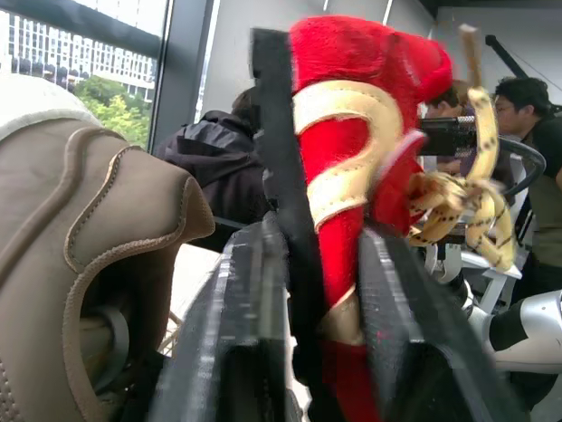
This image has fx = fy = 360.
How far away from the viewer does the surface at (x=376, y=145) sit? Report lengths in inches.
About 3.5 inches.
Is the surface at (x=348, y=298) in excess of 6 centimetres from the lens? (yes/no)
Yes.
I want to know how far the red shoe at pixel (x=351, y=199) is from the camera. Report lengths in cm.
About 8.4 centimetres.
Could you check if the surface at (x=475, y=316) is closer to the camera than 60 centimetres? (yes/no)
Yes.
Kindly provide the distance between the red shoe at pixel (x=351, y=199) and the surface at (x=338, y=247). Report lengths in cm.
About 1.2 centimetres.
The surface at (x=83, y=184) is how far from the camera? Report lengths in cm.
About 11.5 centimetres.
